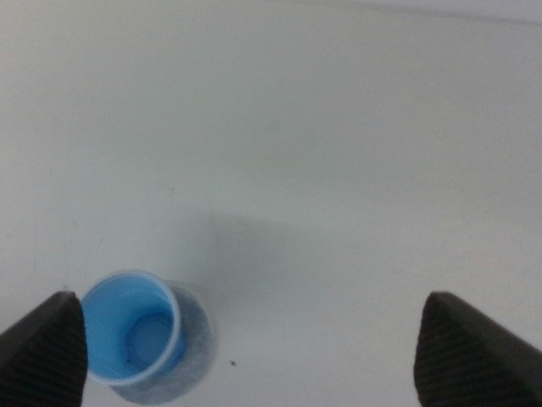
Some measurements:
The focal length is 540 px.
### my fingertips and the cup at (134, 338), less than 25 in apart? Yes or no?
yes

